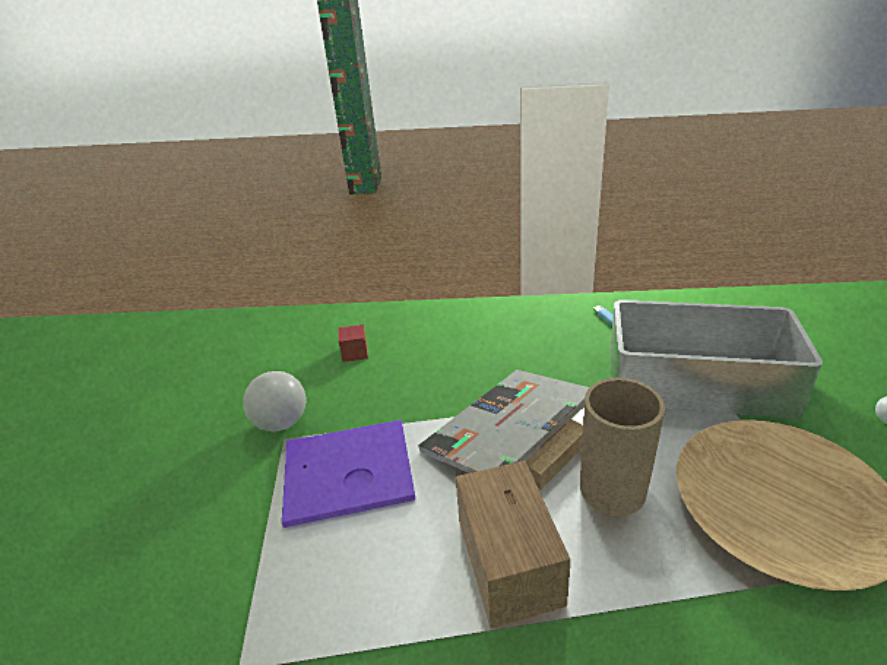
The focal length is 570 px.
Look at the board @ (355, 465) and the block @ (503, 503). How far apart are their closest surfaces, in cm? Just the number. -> 5
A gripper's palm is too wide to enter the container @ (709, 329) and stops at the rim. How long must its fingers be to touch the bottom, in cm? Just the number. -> 7
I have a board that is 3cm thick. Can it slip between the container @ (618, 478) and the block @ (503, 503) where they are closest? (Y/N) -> Y.
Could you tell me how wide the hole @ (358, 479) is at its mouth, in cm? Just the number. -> 3
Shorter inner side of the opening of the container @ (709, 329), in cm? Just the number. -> 10
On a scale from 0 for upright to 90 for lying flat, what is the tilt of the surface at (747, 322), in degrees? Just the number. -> 0
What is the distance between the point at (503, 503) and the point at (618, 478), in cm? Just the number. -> 11
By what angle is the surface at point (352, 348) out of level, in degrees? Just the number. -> 90
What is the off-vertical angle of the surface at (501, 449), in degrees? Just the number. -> 76
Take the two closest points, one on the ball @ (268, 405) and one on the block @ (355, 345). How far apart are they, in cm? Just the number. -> 9
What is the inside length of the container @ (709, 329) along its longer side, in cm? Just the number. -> 19
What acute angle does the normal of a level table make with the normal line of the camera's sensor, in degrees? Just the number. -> 56
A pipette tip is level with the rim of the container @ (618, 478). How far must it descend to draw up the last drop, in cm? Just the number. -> 10
